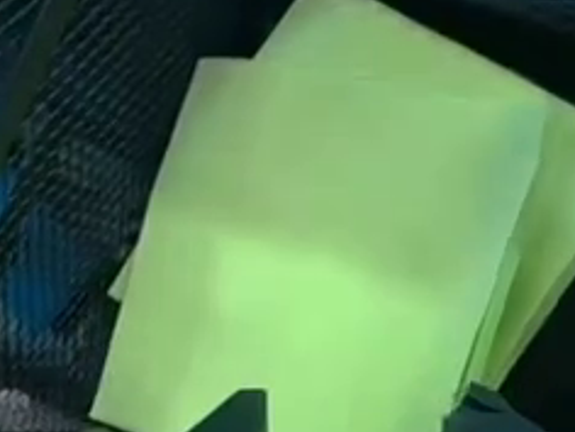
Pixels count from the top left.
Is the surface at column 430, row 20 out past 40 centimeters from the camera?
No
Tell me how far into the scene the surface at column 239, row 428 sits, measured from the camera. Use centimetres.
8.9
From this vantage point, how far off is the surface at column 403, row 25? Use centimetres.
15.4
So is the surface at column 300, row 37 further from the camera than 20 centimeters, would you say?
No
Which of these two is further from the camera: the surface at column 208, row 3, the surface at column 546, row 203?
surface at column 208, row 3
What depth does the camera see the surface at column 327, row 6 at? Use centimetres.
15.9
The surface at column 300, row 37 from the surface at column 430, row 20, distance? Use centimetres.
2.5
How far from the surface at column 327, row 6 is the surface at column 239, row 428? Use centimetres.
9.6
